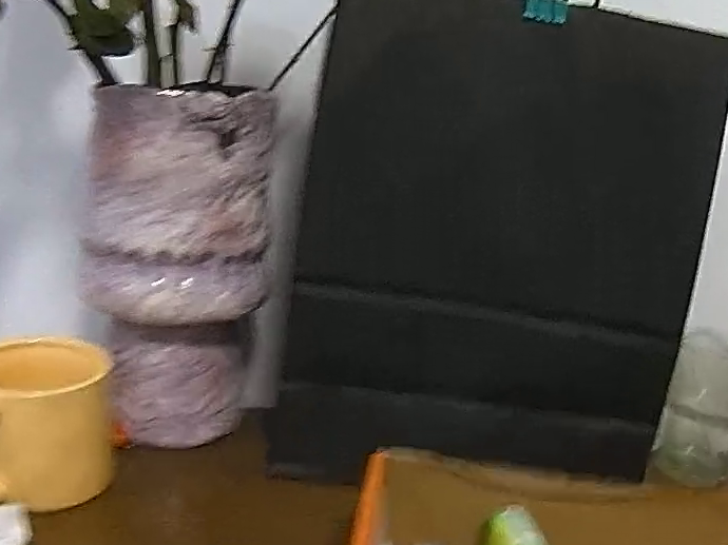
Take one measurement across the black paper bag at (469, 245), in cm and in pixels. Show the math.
Actual span ≈ 24.9 cm
Endpoints: (301, 215), (691, 285)
Span in the image = √((691 - 301)² + (285 - 215)²) = 396 px
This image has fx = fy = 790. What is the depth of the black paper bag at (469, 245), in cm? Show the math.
Depth = focal length × actual span / span in the image = 790 × 24.9 / 396 = 49.7 cm
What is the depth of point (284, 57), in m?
0.541
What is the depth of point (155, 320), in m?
0.470
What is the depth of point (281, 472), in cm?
51.2
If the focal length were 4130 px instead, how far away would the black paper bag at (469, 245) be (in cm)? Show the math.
Depth = focal length × actual span / span in the image = 4130 × 24.9 / 396 = 259.7 cm
